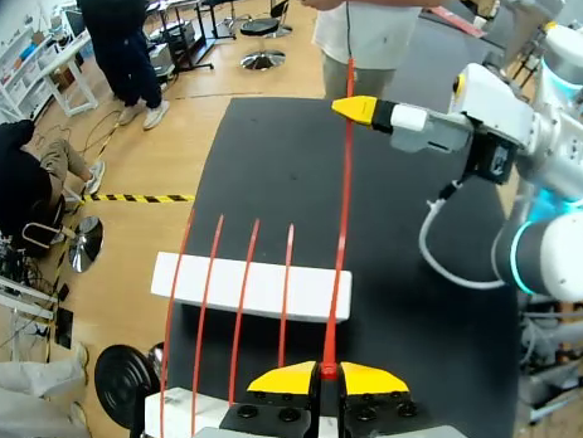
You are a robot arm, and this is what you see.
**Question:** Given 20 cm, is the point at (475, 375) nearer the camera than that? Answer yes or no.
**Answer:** no

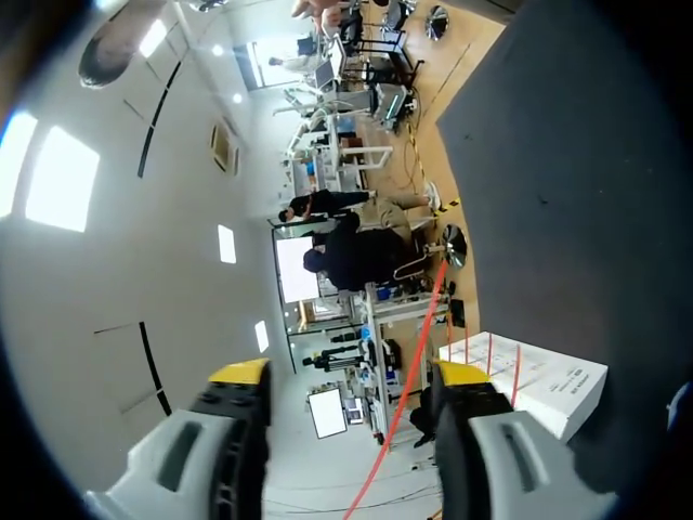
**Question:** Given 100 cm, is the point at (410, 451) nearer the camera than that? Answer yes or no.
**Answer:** no

